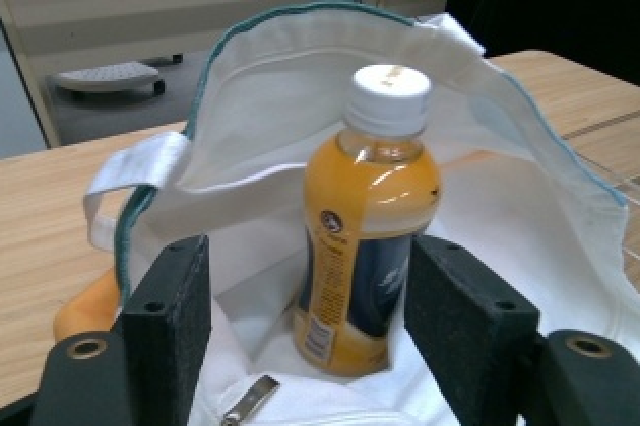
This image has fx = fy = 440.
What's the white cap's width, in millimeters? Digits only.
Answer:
29
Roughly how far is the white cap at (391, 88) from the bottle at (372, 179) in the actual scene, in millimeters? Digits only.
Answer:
35
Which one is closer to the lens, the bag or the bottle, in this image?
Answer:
bottle
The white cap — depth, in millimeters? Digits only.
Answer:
161
